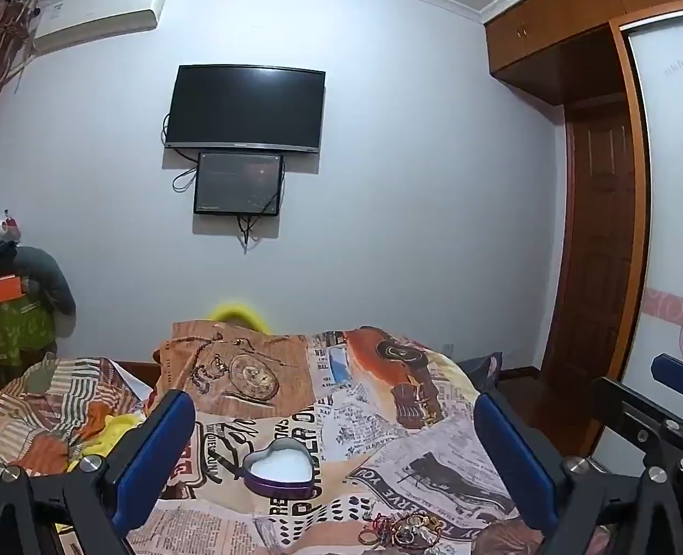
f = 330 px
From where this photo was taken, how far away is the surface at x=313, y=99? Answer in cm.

144.0 cm from the camera.

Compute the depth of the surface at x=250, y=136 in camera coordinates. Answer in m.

Maybe 1.396 m.

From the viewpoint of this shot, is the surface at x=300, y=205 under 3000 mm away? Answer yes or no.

Yes.

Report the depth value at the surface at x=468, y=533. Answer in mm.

255 mm or so.

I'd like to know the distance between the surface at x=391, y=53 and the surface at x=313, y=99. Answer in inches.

It's about 23.2 in.

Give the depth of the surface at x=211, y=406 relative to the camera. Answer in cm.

Roughly 62.9 cm from the viewpoint.

